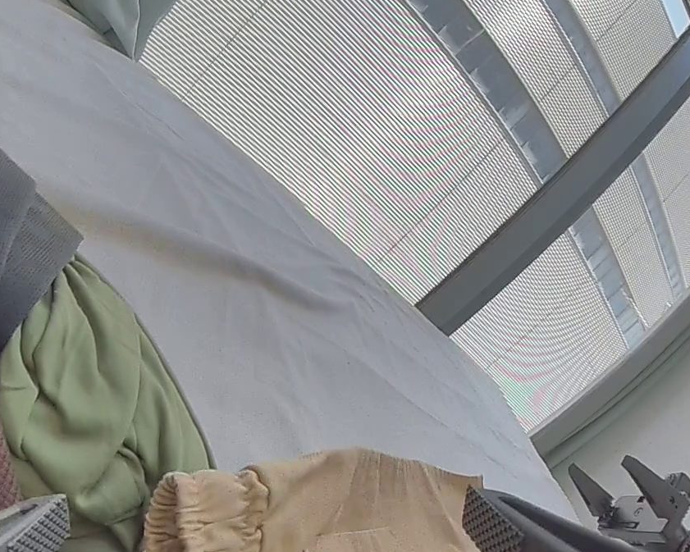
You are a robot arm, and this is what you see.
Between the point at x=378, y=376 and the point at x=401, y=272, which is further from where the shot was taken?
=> point at x=401, y=272
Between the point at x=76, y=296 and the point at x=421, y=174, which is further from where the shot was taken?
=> point at x=421, y=174
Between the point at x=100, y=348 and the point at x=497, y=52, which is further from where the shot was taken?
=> point at x=497, y=52
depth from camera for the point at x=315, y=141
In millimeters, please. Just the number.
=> 1177
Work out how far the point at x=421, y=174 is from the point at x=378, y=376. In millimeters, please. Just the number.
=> 928
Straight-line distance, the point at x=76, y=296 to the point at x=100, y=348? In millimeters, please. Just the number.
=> 30
